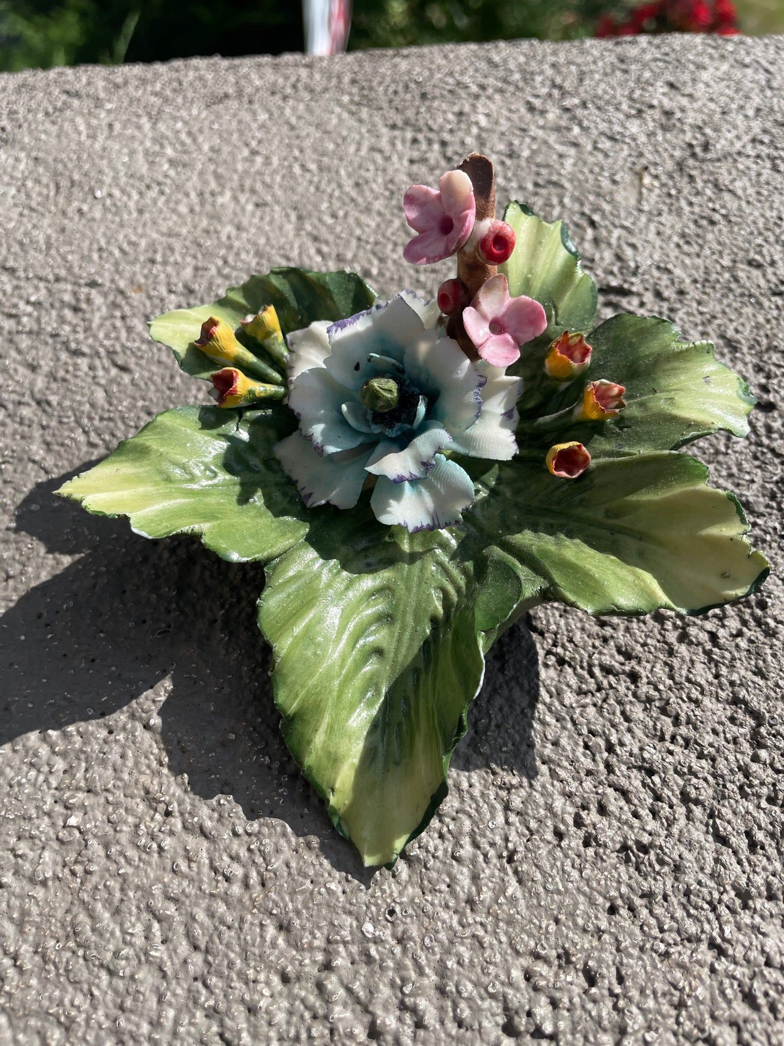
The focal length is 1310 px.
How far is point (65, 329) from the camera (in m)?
0.323
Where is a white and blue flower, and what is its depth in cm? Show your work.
Position in the image: (392, 414)
Opposite edges: (289, 366), (507, 458)
Size in pixels = √((507 - 289)² + (458 - 366)²) = 237 px
Physical size ≈ 4.4 cm
Distance = focal length × physical size / size in pixels = 1310 × 4.4 / 237 = 24.3 cm
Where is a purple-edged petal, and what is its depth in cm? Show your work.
Position in the image: (425, 498)
Opposite edges: (373, 511), (472, 487)
Size in pixels = √((472 - 373)² + (511 - 487)²) = 102 px
Physical size ≈ 1.9 cm
Distance = focal length × physical size / size in pixels = 1310 × 1.9 / 102 = 24.4 cm
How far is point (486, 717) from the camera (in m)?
0.264
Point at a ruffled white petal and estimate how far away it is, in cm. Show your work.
Position in the image: (445, 381)
Opposite edges: (421, 336), (470, 426)
Size in pixels = √((470 - 421)² + (426 - 336)²) = 102 px
Physical size ≈ 1.9 cm
Distance = focal length × physical size / size in pixels = 1310 × 1.9 / 102 = 24.4 cm
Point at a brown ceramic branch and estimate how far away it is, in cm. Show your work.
Position in the image: (470, 251)
Opposite edges: (465, 354), (484, 157)
Size in pixels = √((484 - 465)² + (354 - 157)²) = 198 px
Physical size ≈ 3.7 cm
Distance = focal length × physical size / size in pixels = 1310 × 3.7 / 198 = 24.5 cm
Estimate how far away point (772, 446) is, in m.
0.300
